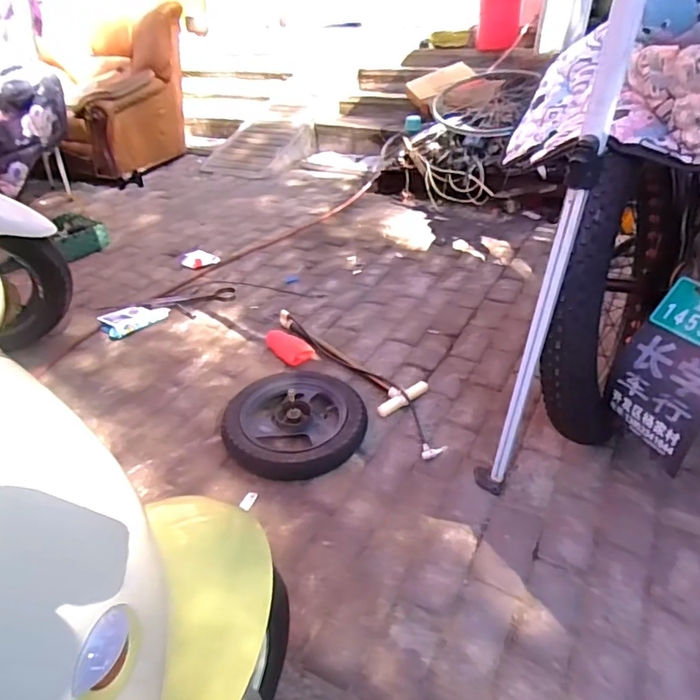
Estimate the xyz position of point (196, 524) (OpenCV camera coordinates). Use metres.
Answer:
(-0.206, 0.233, 0.680)

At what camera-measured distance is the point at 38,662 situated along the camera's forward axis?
0.256m

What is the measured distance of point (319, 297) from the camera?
2.003m

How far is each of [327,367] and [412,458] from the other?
44.5 centimetres

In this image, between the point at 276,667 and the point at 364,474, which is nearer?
the point at 276,667

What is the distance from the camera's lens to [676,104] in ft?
2.944

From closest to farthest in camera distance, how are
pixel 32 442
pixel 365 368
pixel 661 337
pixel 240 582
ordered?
pixel 32 442, pixel 240 582, pixel 661 337, pixel 365 368

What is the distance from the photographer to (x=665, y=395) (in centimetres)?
94.0

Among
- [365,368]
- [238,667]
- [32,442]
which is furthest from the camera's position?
[365,368]

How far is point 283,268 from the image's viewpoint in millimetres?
2233

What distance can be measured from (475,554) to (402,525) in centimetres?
15.2

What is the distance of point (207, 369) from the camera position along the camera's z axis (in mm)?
1601

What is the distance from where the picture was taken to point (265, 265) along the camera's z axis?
2.280m

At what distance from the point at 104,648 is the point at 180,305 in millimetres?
1809

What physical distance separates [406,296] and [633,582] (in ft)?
4.065

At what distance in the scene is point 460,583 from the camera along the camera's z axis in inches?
38.60

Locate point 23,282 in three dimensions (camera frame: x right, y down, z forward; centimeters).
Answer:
(-103.0, -21.1, 161.6)

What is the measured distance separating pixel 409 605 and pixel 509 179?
2219mm

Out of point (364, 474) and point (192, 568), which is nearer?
point (192, 568)

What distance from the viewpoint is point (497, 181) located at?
2680mm

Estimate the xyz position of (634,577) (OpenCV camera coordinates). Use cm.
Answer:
(54.6, 43.7, 99.7)

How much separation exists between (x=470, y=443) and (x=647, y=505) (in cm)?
40.1

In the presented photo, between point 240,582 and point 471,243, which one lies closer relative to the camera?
point 240,582
